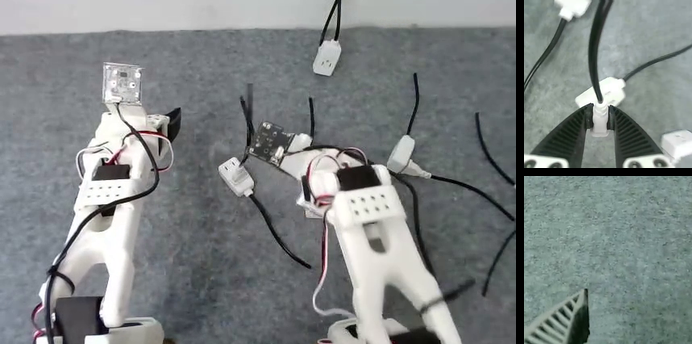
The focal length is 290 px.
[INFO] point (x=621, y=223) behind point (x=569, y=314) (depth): 6.9 inches.
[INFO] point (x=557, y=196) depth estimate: 12.3 inches.
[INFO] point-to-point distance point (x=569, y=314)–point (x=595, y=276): 5.7 inches.
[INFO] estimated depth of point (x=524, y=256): 10.8 inches.
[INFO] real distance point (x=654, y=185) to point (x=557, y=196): 4.0 inches.
